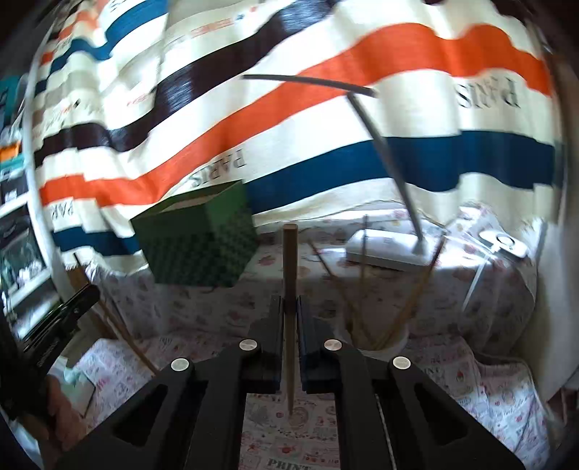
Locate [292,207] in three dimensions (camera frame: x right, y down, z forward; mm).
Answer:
(4, -65, 394)

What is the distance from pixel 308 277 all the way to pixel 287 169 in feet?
0.610

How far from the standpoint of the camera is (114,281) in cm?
44.5

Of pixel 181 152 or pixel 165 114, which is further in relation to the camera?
pixel 181 152

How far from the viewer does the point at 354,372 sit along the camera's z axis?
63mm

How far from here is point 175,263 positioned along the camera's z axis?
31.9 cm

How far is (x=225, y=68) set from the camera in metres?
0.279

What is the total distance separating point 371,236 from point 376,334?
0.154 meters

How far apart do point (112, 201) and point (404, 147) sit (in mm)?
520

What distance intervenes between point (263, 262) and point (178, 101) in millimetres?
307

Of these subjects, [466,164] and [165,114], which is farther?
[165,114]

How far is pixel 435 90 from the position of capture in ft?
0.516

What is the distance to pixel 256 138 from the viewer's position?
364 mm

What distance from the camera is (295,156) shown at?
1.147 feet

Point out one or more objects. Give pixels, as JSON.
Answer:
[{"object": "counter", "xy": [489, 391]}]

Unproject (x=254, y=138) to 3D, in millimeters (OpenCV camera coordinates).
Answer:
(-64, -190, 364)

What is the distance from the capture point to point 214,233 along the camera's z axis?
0.912 feet
